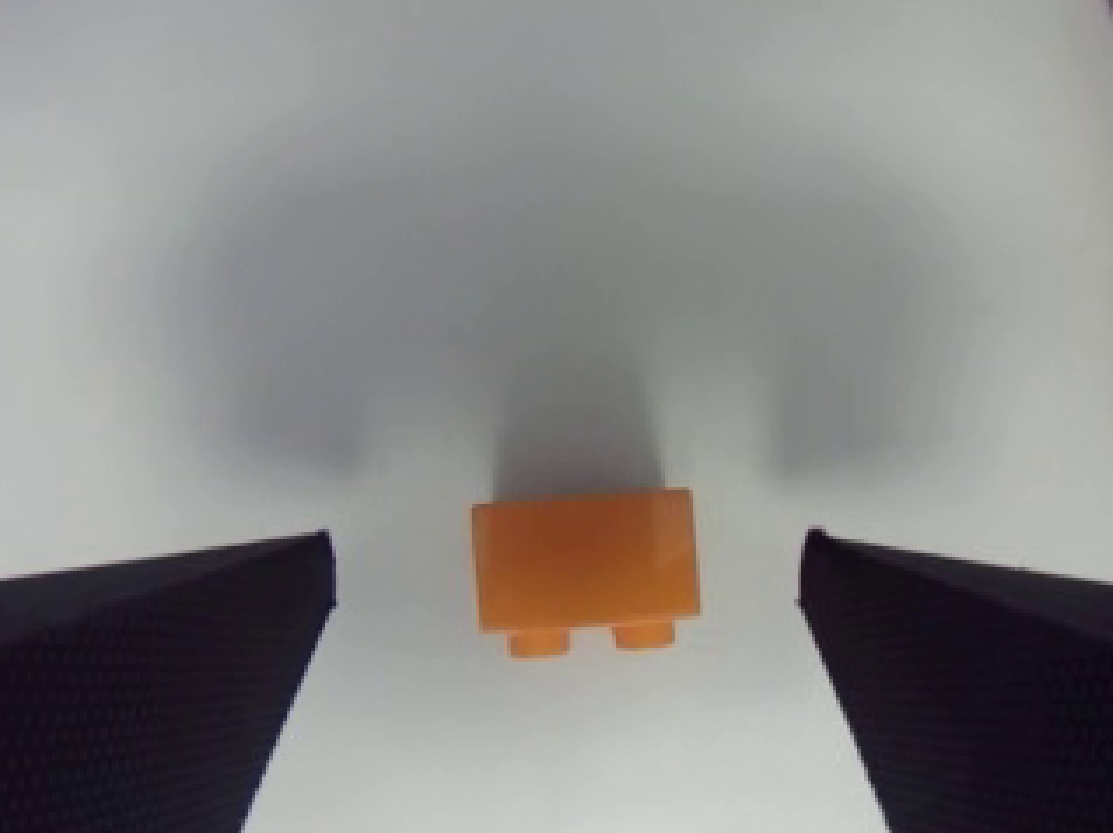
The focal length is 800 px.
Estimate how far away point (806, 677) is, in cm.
13.6
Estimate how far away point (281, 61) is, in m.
0.161
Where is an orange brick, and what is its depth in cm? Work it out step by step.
Pixel: (582, 558)
Opposite edges: (476, 584), (696, 565)
Size in the image = sqrt((696 - 476)**2 + (584 - 565)**2) = 221 px
Real size ~ 3.1 cm
Depth = focal length * real size / size in the image = 800 * 3.1 / 221 = 11.2 cm
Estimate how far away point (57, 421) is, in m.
0.144
